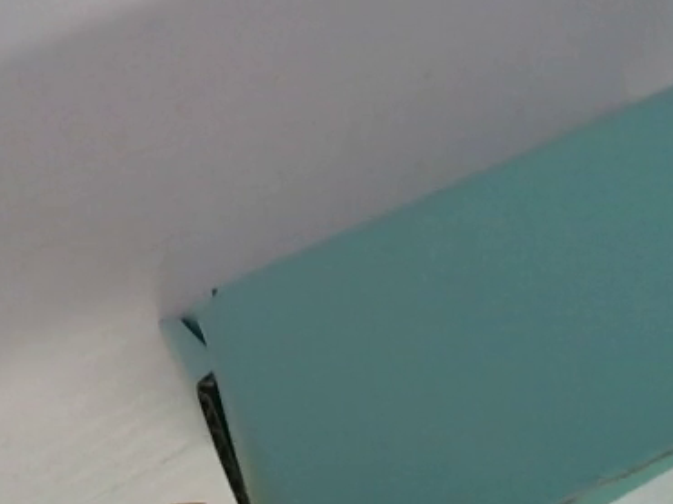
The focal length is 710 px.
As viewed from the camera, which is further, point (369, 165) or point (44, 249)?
point (369, 165)

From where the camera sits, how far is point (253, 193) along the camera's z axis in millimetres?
190

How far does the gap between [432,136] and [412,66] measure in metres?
0.020

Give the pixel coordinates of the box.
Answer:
[516,367]

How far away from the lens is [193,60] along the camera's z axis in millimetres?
187

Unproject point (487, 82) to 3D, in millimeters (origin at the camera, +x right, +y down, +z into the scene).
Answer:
(42, -48, 210)

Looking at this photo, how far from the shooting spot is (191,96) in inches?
7.35

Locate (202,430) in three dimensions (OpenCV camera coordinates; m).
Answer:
(-0.036, 0.047, 0.185)

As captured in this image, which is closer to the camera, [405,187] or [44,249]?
[44,249]

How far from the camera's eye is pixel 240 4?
0.626 ft

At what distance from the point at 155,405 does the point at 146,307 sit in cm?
2.6

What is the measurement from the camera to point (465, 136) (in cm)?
20.8

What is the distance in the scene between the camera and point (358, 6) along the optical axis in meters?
0.200

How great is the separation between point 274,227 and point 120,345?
5.2 centimetres

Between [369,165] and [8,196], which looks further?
[369,165]

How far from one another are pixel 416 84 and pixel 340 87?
0.072 ft

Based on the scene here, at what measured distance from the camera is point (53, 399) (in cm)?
17.4

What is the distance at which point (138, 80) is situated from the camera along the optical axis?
0.600 ft
